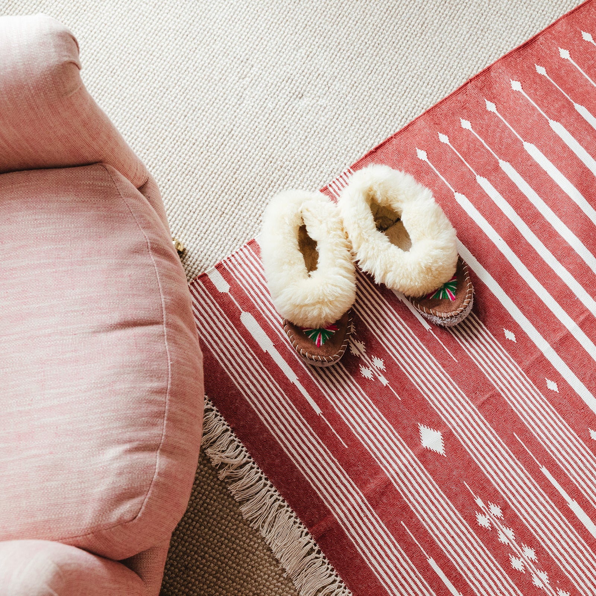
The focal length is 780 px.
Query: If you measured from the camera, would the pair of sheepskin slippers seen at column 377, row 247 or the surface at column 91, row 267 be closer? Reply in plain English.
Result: Of the pair of sheepskin slippers seen at column 377, row 247 and the surface at column 91, row 267, the lower depth value goes to the surface at column 91, row 267.
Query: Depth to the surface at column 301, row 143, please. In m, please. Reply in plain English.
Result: The distance from the camera to the surface at column 301, row 143 is 1.216 meters.
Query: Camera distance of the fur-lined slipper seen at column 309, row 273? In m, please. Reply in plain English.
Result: The z-distance from the camera to the fur-lined slipper seen at column 309, row 273 is 1.121 meters.
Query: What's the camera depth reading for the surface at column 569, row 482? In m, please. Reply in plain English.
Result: The surface at column 569, row 482 sits 1.091 meters from the camera.
